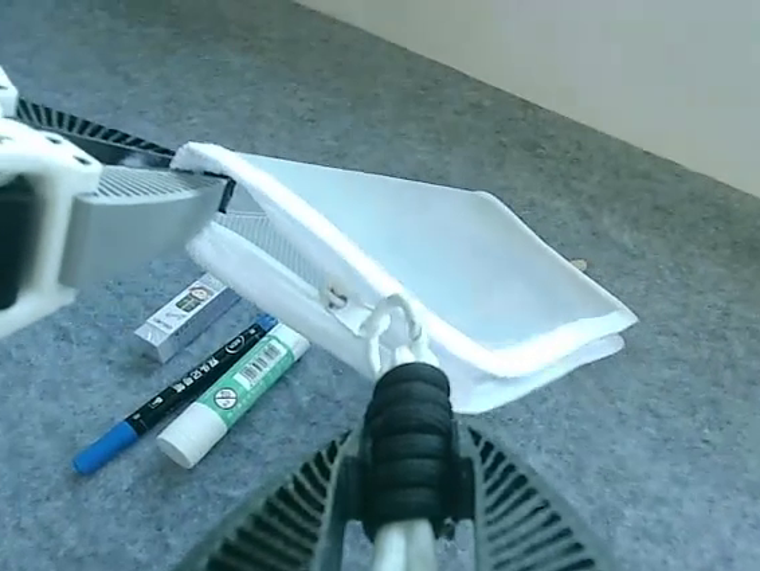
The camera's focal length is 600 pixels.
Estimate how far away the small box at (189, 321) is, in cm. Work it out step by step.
True size ≈ 2.1 cm
Edges: (172, 300), (199, 333)
Size in the image = √((199 - 172)² + (333 - 300)²) = 43 px
Distance = focal length × true size / size in the image = 600 × 2.1 / 43 = 29.3 cm
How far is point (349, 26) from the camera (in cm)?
58.8
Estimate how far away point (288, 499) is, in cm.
10.2
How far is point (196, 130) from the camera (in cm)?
44.5
